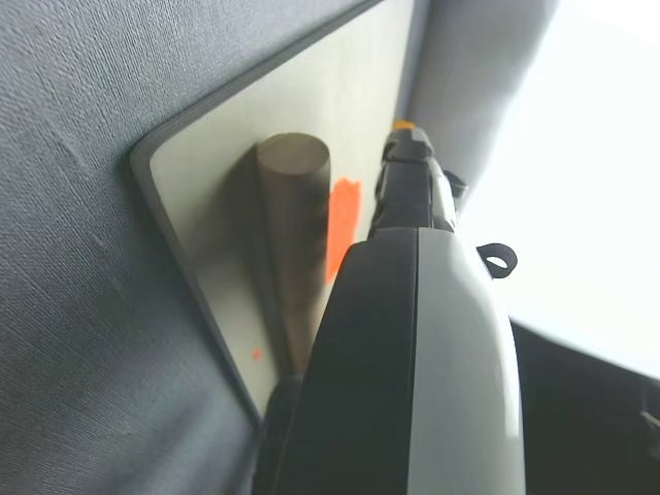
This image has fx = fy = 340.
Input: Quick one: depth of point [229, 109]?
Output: 10.2 cm
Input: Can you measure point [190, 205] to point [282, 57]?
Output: 6.6 cm
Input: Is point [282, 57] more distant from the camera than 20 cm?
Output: no
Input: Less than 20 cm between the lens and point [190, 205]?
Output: yes
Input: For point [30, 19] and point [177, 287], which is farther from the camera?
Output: point [177, 287]
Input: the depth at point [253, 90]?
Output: 10.9 cm
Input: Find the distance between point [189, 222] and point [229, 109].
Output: 3.6 cm
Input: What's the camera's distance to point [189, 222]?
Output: 10.1 cm
